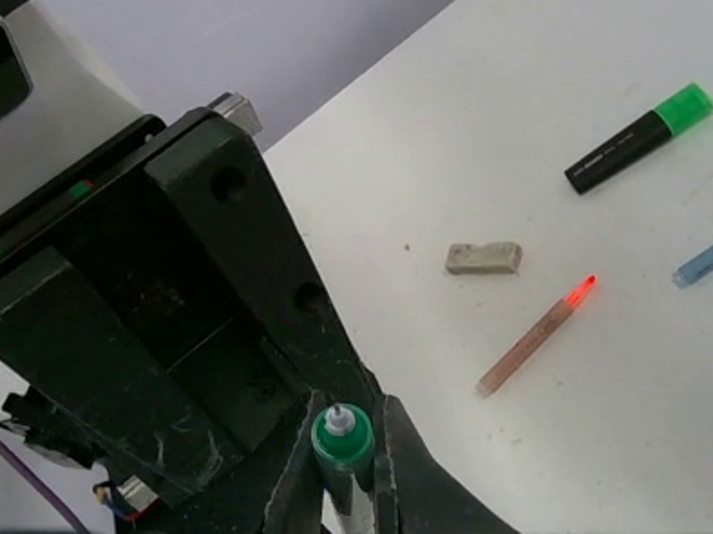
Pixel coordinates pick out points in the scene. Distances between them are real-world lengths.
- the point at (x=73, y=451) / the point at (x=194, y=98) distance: 41 centimeters.
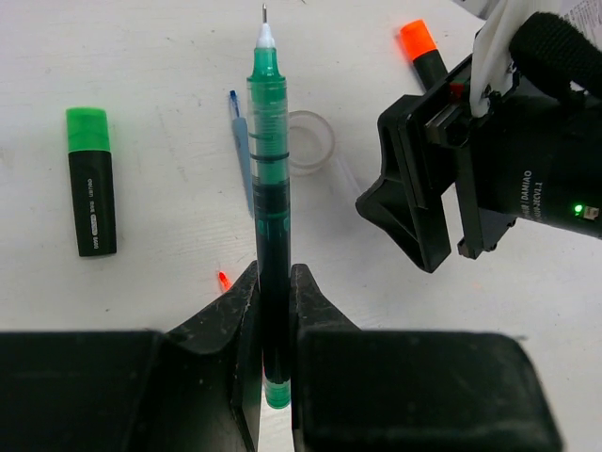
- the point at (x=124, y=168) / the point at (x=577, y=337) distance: 43 centimeters.
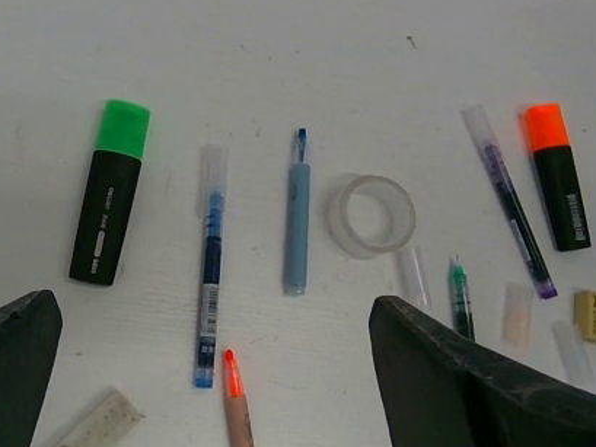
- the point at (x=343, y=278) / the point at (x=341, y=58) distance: 15 centimeters.
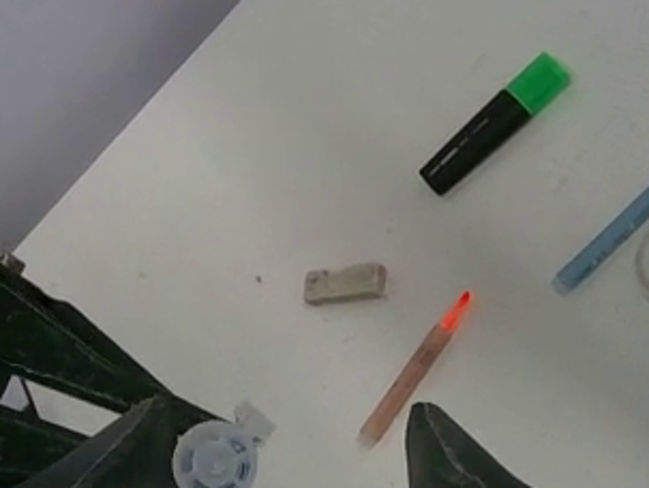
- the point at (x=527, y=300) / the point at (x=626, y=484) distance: 12 centimeters.
